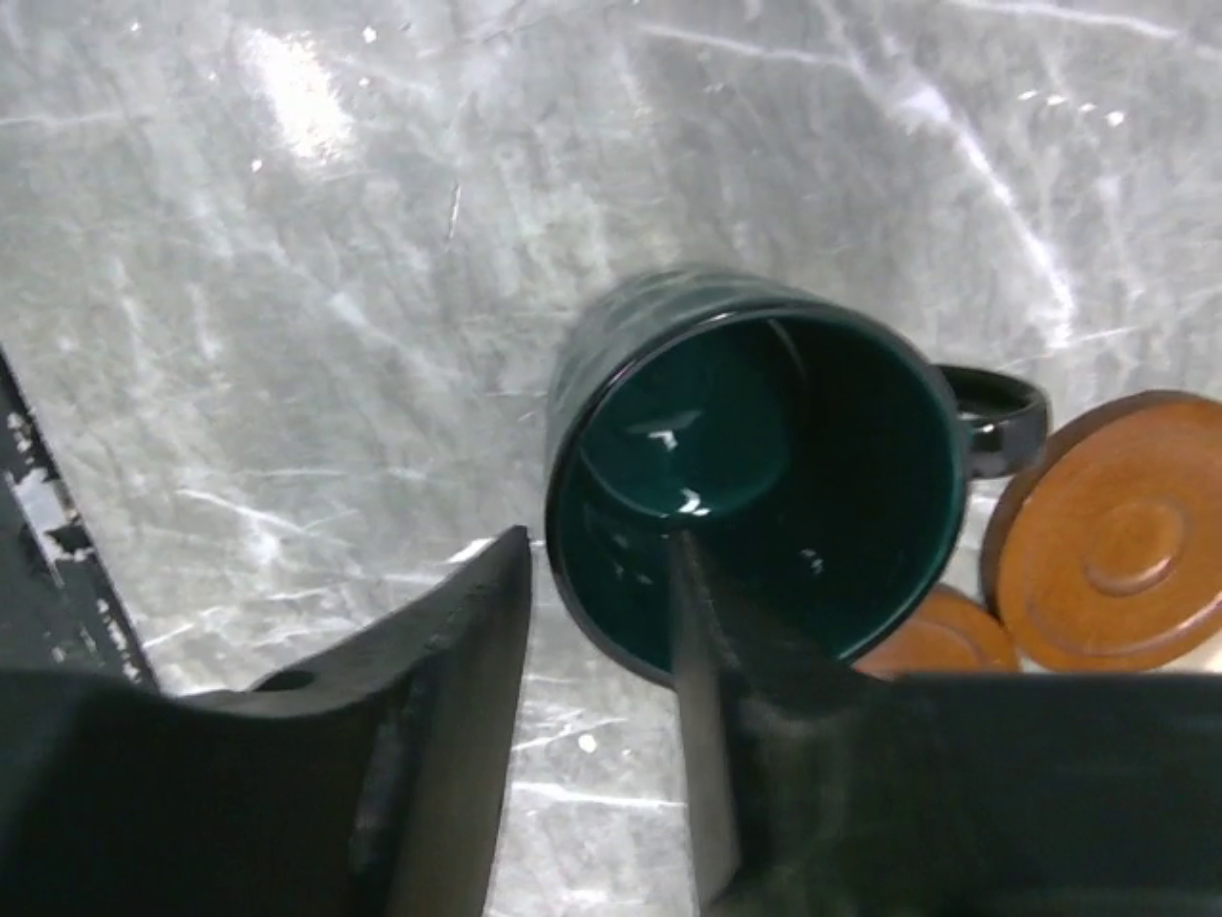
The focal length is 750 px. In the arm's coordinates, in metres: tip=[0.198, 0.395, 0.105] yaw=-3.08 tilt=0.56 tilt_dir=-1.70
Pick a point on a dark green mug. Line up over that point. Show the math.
Dark green mug: at (736, 409)
Where the gripper would land: (578, 431)
Offset right in the image ≈ 0.047 m
Offset up in the image ≈ 0.005 m
Image right, in the arm's axes = (cos(yaw), sin(yaw)) = (cos(-3.08), sin(-3.08)) = (-0.998, -0.062)
Image up, in the arm's axes = (-sin(yaw), cos(yaw)) = (0.062, -0.998)
Move = offset right × image right + offset up × image up = 0.047 × (-0.998, -0.062) + 0.005 × (0.062, -0.998) = (-0.047, -0.008) m
Target = tip + move = (0.198, 0.395) + (-0.047, -0.008) = (0.151, 0.387) m
Length of the move = √((-0.047)² + (-0.008)²) = 0.048 m
Lined up before the move (within 0.02 m)? 0.048 ≥ 0.02, so no
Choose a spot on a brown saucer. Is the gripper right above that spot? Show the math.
Brown saucer: at (1100, 558)
Where the gripper would land: (578, 431)
Offset right in the image ≈ 0.184 m
Offset up in the image ≈ -0.054 m
Image right, in the arm's axes = (cos(yaw), sin(yaw)) = (cos(-3.08), sin(-3.08)) = (-0.998, -0.062)
Image up, in the arm's axes = (-sin(yaw), cos(yaw)) = (0.062, -0.998)
Move = offset right × image right + offset up × image up = 0.184 × (-0.998, -0.062) + (-0.054) × (0.062, -0.998) = (-0.187, 0.042) m
Target = tip + move = (0.198, 0.395) + (-0.187, 0.042) = (0.011, 0.437) m
Length of the move = √((-0.187)² + 0.042²) = 0.192 m
Lined up (within 0.02 m)? 0.192 ≥ 0.02, so no
